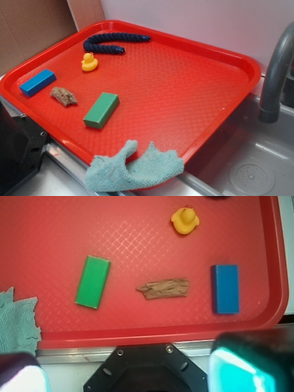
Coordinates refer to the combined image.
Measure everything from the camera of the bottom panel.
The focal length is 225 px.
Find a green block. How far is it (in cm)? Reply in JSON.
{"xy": [92, 281], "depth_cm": 26.3}
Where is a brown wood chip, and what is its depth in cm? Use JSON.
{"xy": [163, 288], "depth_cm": 26.5}
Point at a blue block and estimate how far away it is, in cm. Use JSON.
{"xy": [225, 288], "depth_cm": 27.0}
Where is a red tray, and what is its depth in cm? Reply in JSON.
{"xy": [32, 203], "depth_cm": 27.8}
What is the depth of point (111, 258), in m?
0.277
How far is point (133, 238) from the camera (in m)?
0.279
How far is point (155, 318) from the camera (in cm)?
27.4
